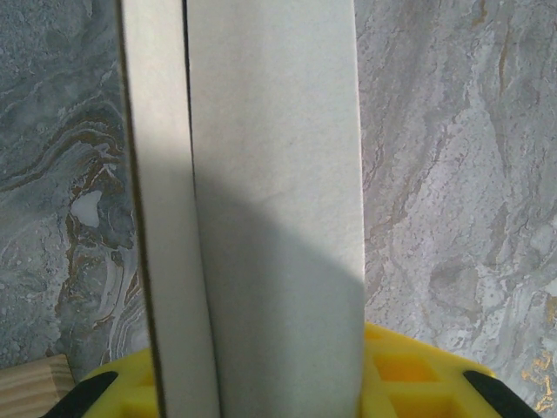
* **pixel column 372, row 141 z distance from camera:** 19.3 centimeters
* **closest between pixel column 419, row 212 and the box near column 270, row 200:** the box near column 270, row 200
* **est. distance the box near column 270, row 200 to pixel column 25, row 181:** 20.8 centimeters
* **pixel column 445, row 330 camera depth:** 20.0 centimeters
